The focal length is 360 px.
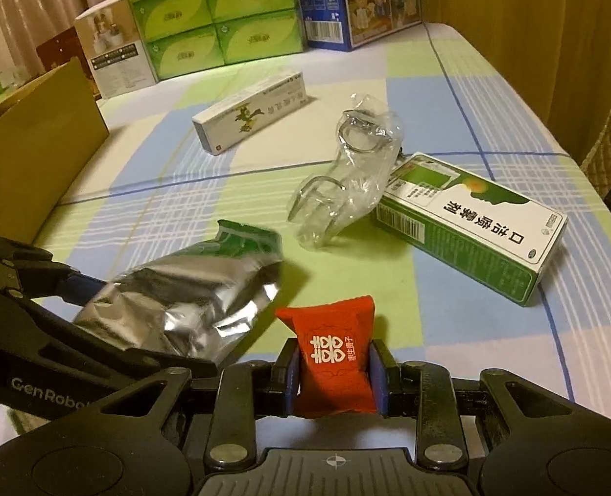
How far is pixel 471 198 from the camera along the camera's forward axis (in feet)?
0.660

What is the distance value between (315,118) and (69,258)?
280mm

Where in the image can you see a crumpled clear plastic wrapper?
(346, 176)

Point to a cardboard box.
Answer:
[18,157]

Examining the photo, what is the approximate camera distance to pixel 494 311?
18.0cm

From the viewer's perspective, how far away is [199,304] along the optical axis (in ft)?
0.534

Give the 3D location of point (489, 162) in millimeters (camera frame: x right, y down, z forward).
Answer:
(152, -73, 271)

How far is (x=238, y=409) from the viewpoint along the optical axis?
7.3 centimetres

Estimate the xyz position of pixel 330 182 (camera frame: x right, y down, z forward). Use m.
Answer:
(0.015, -0.040, 0.221)

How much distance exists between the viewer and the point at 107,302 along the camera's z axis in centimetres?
15.2

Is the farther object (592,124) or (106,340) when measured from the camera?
(592,124)

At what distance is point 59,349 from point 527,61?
2.816ft

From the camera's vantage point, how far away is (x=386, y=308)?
0.198 m

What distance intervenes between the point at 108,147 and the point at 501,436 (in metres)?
0.518

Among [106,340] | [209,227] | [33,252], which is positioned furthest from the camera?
[209,227]

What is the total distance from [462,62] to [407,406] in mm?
483

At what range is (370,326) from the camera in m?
0.149

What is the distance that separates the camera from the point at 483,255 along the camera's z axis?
0.592 feet

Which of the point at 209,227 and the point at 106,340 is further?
the point at 209,227
